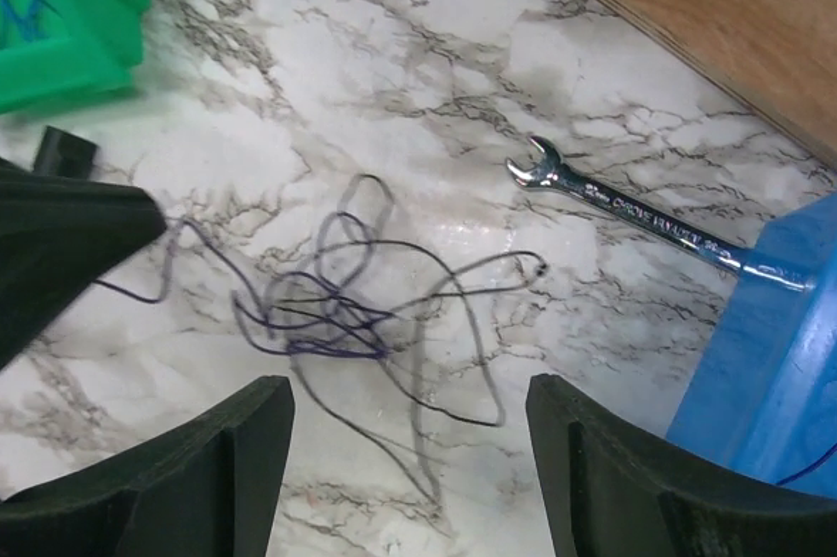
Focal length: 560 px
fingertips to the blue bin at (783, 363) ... 96 millimeters.
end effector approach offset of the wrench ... 140 millimeters.
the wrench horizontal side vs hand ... Right.
